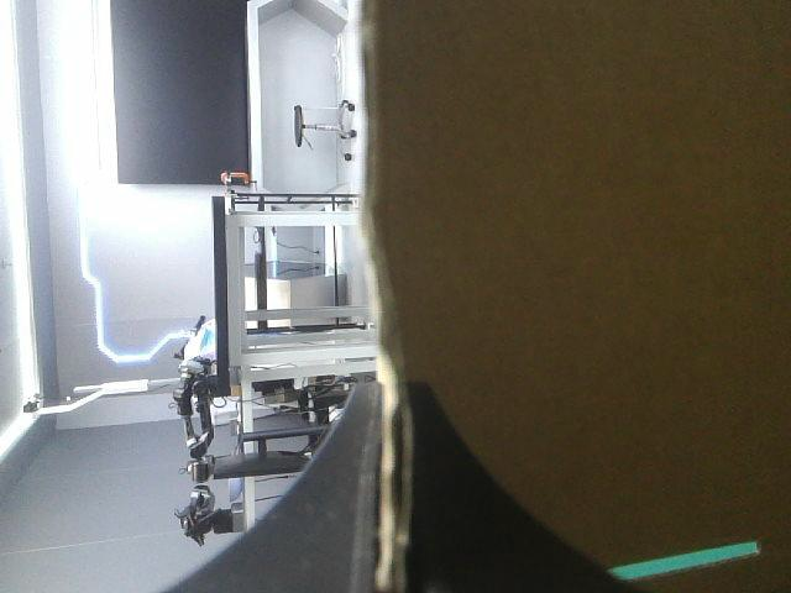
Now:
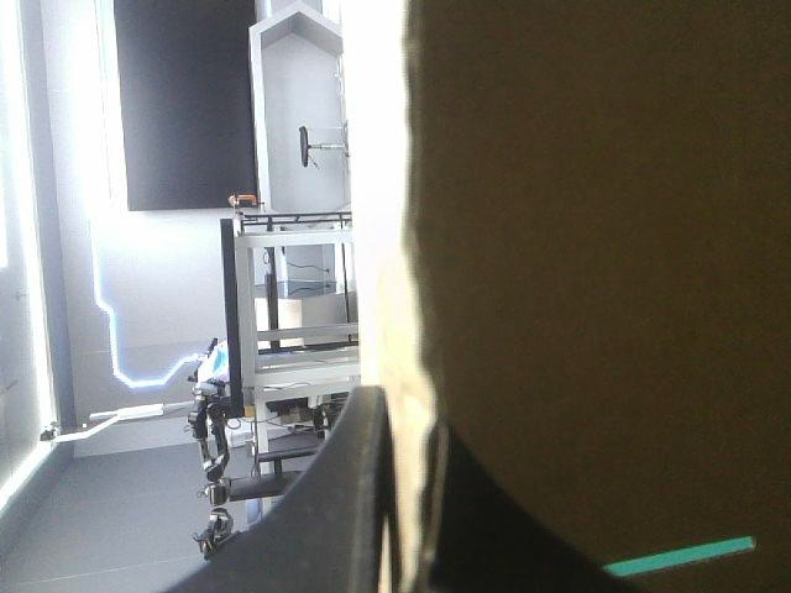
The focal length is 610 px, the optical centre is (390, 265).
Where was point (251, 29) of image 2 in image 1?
[249, 3]
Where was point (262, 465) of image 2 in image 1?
[246, 444]
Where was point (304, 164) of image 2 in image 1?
[298, 144]
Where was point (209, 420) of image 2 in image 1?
[194, 398]
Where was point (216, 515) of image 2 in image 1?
[199, 492]
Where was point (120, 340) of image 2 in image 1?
[106, 314]
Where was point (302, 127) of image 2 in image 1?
[297, 106]
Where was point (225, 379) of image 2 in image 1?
[212, 358]
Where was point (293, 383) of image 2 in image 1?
[280, 364]
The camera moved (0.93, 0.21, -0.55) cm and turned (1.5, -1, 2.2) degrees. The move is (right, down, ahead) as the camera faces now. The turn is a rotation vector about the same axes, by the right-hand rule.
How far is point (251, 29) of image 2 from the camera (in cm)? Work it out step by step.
Match in image 1: (249, 3)
Lens distortion: small
Without the rotation = (249, 3) rotated by (-1.5, 1, -2.2) degrees = (252, 28)
Disparity in x = 252 - 251 = 1 px, too small to triangulate
Depth by eye ~ 404.5 cm
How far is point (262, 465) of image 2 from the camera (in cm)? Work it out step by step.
Match in image 1: (246, 444)
Lens distortion: small
Without the rotation = (246, 444) rotated by (-1.5, 1, -2.2) degrees = (263, 466)
Disparity in x = 263 - 262 = 1 px, too small to triangulate
Depth by eye ~ 247.7 cm
